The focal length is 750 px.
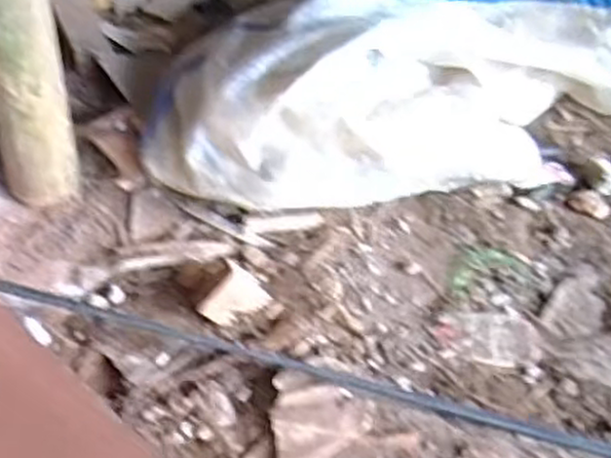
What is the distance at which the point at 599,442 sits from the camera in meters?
0.674

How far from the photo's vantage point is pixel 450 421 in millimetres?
688

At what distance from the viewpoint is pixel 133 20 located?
1.152 m

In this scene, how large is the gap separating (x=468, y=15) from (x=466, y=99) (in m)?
0.168

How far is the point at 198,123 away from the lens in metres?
0.838

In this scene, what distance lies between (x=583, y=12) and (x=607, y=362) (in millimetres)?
501

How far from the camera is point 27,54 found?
74.5 cm

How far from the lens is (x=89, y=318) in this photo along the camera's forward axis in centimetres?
78.7

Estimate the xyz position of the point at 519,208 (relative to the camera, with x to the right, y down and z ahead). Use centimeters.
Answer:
(26.4, -2.6, 90.9)

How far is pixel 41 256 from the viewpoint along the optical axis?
854 mm

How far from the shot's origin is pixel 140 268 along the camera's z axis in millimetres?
832

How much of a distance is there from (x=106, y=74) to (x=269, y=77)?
28.5 centimetres

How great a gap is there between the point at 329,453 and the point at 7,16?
0.498 metres

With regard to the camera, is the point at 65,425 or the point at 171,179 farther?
the point at 171,179

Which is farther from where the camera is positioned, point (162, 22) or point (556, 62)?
point (162, 22)

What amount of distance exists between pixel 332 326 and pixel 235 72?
0.306 metres

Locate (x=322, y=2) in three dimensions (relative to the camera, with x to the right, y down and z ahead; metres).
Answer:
(0.021, -0.284, 0.941)

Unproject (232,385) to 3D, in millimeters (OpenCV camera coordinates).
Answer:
(-70, 151, 724)

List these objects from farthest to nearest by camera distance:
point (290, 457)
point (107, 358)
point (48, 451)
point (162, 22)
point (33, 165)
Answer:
1. point (162, 22)
2. point (33, 165)
3. point (107, 358)
4. point (290, 457)
5. point (48, 451)

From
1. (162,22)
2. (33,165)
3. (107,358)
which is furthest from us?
(162,22)

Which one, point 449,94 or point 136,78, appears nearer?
point 449,94

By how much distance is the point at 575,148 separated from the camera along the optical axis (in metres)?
0.942

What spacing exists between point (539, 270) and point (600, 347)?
11.6 cm
